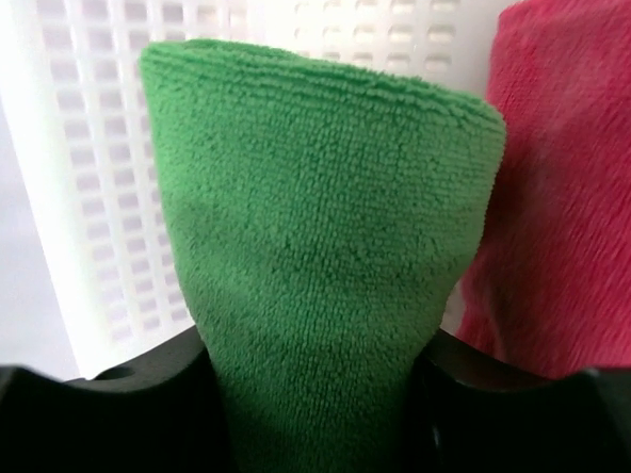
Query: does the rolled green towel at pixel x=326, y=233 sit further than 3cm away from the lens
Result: Yes
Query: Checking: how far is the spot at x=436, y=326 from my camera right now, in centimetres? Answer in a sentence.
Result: Relative to the camera, the spot at x=436, y=326 sits at a depth of 8.9cm.
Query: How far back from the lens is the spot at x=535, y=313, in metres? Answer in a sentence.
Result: The spot at x=535, y=313 has a depth from the camera of 0.099m.
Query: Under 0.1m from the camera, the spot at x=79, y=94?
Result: No
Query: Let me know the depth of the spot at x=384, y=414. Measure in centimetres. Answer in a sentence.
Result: The range from the camera to the spot at x=384, y=414 is 8.7cm.
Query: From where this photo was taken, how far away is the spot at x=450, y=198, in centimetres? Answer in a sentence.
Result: Seen from the camera, the spot at x=450, y=198 lies at a depth of 6.8cm.
